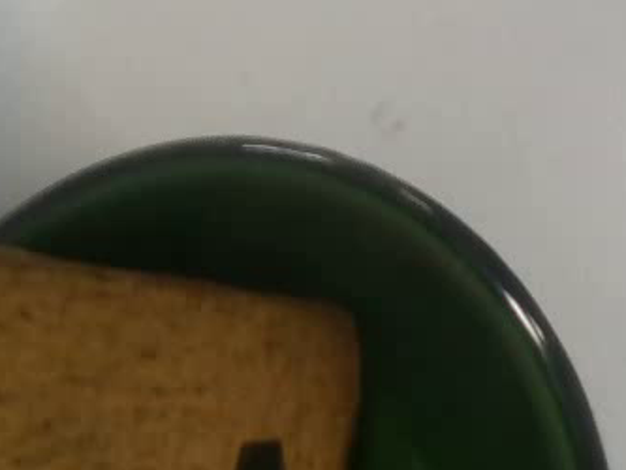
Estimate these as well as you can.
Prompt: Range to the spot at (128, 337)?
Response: 22 centimeters

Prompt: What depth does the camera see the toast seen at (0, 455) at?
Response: 21 centimeters

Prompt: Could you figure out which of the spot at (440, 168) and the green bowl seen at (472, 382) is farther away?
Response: the spot at (440, 168)

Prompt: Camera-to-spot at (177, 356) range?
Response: 23 centimeters

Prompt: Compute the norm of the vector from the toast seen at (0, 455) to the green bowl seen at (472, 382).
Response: 9 centimeters

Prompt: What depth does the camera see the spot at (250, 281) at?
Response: 24 centimeters

